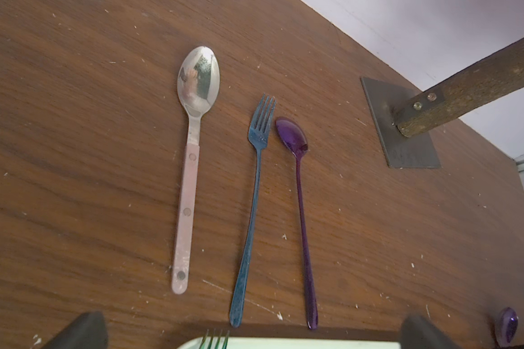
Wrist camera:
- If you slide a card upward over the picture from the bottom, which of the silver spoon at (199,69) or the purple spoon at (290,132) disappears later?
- The silver spoon
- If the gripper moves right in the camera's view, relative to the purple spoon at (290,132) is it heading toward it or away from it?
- Toward it
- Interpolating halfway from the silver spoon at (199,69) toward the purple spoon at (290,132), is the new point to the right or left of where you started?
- Right
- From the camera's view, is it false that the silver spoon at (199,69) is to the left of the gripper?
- No
